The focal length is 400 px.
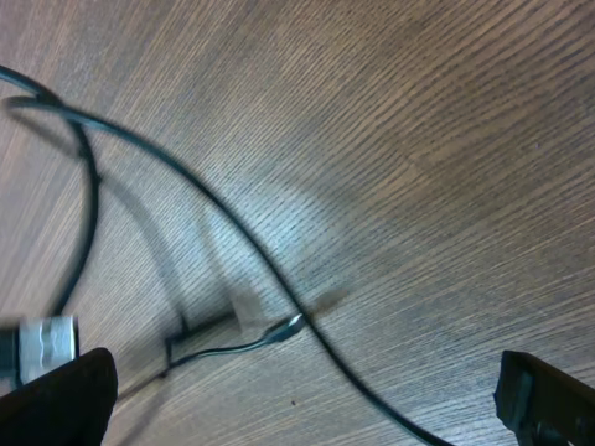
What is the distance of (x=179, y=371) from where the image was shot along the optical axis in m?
0.276

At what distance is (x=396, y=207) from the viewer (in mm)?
171

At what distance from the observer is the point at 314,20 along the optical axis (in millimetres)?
171

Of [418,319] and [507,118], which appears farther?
[418,319]

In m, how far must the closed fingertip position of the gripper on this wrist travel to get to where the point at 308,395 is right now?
0.140

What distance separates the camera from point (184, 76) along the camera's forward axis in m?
0.215

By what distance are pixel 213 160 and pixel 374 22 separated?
107mm

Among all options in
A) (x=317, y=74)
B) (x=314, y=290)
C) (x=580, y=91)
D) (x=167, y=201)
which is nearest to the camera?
(x=580, y=91)

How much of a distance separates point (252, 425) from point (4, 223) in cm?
28.1

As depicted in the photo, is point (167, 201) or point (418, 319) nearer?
point (418, 319)

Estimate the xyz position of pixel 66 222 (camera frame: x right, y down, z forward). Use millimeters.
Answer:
(-172, 0, 305)

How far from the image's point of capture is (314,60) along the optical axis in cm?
17.5

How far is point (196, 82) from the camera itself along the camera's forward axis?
0.212 m

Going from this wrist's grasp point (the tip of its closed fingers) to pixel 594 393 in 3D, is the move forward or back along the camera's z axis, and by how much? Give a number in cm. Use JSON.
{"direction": "back", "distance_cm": 2.6}

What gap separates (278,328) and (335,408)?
0.052m

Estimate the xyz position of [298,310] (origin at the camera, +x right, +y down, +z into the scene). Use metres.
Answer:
(0.001, 0.046, 0.211)

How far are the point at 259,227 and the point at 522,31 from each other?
142 millimetres

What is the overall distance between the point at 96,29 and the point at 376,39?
17.7 centimetres

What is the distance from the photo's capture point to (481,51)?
0.464 ft

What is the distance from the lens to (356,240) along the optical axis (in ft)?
0.606

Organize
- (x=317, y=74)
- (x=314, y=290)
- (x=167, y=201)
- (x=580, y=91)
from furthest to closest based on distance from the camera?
(x=167, y=201) > (x=314, y=290) > (x=317, y=74) > (x=580, y=91)

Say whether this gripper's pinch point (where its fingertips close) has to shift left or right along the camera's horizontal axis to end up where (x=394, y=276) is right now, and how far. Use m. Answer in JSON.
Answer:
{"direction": "right", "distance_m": 0.040}

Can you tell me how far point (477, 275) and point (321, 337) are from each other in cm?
8.6

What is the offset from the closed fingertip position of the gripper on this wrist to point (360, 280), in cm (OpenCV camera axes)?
(2.6, -0.8, 9.3)

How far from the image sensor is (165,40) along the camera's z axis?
0.709ft

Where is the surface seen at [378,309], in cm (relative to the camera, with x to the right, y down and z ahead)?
(3.8, 4.0, 18.7)

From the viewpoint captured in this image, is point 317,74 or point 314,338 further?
point 314,338
